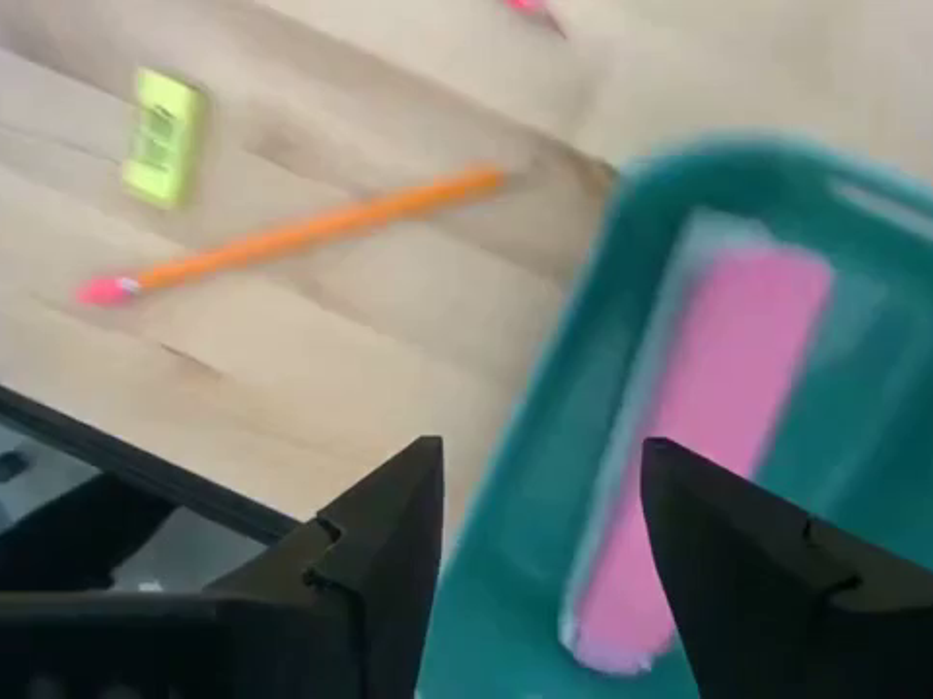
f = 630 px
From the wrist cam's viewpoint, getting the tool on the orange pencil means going up.
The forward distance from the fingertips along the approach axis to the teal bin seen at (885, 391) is 4 in.
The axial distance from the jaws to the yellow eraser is 6 in.
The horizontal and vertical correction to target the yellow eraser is 5 in left and 2 in up.
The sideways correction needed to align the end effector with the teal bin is 5 in right.
